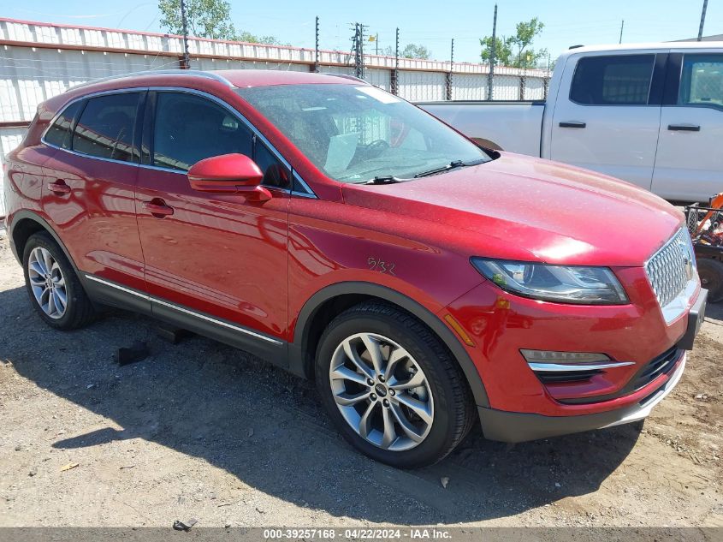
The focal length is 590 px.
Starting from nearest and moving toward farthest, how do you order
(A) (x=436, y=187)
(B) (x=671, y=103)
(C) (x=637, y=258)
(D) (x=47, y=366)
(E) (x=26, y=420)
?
1. (C) (x=637, y=258)
2. (A) (x=436, y=187)
3. (E) (x=26, y=420)
4. (D) (x=47, y=366)
5. (B) (x=671, y=103)

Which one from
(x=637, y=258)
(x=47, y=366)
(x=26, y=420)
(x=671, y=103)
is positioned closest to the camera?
(x=637, y=258)

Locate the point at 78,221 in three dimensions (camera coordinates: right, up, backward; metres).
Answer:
(-2.01, 0.35, -4.19)

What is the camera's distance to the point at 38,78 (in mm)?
8180

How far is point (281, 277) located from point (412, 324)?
80 cm

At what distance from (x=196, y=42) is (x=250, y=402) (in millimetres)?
8196

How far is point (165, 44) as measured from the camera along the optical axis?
9.60 metres

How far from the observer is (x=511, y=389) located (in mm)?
2492

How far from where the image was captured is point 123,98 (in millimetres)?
4012

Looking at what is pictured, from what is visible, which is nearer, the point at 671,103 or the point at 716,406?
the point at 716,406

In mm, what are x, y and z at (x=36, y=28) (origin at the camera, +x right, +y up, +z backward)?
(-4405, 3280, -7992)

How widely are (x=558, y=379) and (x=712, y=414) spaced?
4.88 feet

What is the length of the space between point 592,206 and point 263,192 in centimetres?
166

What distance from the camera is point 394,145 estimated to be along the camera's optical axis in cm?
361

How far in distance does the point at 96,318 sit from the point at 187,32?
5.90 m

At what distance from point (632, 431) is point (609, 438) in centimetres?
16

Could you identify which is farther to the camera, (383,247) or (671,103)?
(671,103)

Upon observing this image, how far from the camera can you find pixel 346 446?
316cm

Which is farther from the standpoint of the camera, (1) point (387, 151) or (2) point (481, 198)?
(1) point (387, 151)

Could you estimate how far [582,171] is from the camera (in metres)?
3.75

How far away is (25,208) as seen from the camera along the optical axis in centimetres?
459

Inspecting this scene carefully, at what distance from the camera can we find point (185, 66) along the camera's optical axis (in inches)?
384

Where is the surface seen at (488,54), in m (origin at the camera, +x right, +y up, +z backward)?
(10.88, 18.60, -50.69)
